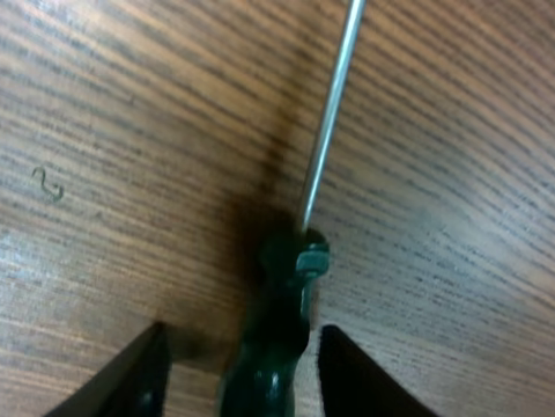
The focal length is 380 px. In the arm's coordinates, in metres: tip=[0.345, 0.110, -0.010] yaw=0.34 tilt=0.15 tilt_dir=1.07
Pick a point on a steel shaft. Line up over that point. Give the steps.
Steel shaft: pixel (330, 116)
Going straight down, the gripper lands at: (243, 342)
Gap right in the image ≈ 0.018 m
Gap up in the image ≈ 0.055 m
Image right, in the arm's axes = (cos(yaw), sin(yaw)) = (cos(0.34), sin(0.34)) = (0.943, 0.333)
Image up, in the arm's axes = (-sin(yaw), cos(yaw)) = (-0.333, 0.943)
Move = gap right × image right + gap up × image up = 0.018 × (0.943, 0.333) + 0.055 × (-0.333, 0.943) = (-0.001, 0.058) m
Goal = tip + move = (0.345, 0.110) + (-0.001, 0.058) = (0.344, 0.168) m
Distance to move = √((-0.001)² + 0.058²) = 0.058 m
Lined up already (within 0.02 m)? 0.058 ≥ 0.02, so no
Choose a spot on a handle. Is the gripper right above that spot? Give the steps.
Handle: pixel (276, 336)
Going straight down, the gripper lands at: (243, 342)
Gap right in the image ≈ 0.006 m
Gap up in the image ≈ 0.009 m
Image right, in the arm's axes = (cos(yaw), sin(yaw)) = (cos(0.34), sin(0.34)) = (0.943, 0.333)
Image up, in the arm's axes = (-sin(yaw), cos(yaw)) = (-0.333, 0.943)
Move = gap right × image right + gap up × image up = 0.006 × (0.943, 0.333) + 0.009 × (-0.333, 0.943) = (0.003, 0.010) m
Goal = tip + move = (0.345, 0.110) + (0.003, 0.010) = (0.348, 0.120) m
Distance to move = √(0.003² + 0.010²) = 0.010 m
Lined up (within 0.02 m)? 0.010 < 0.02, so yes
